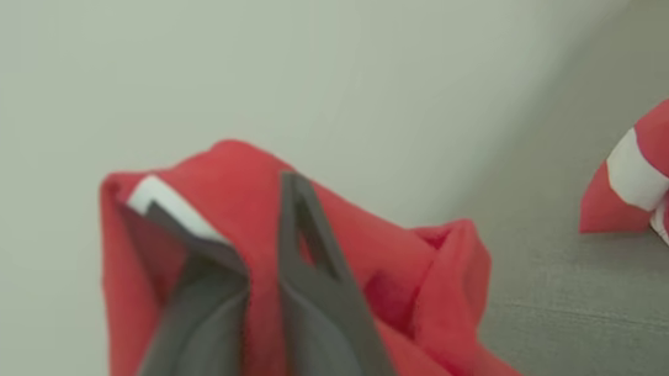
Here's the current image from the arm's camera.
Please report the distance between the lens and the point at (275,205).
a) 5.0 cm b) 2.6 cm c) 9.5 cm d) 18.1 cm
c)
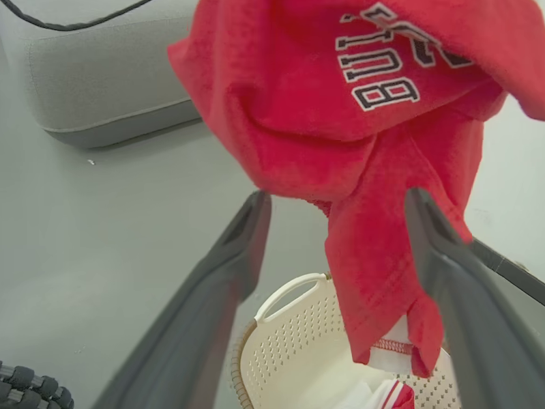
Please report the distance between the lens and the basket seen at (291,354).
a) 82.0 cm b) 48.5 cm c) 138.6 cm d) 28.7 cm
b)
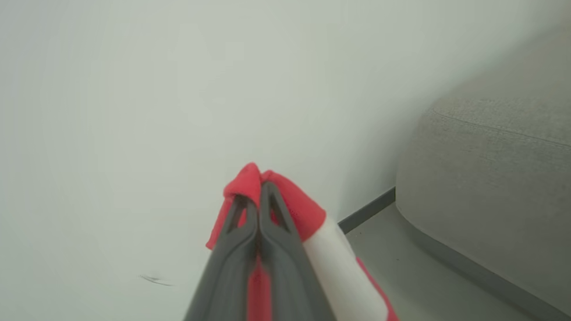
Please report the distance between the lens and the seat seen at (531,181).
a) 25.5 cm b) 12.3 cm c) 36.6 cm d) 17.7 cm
c)
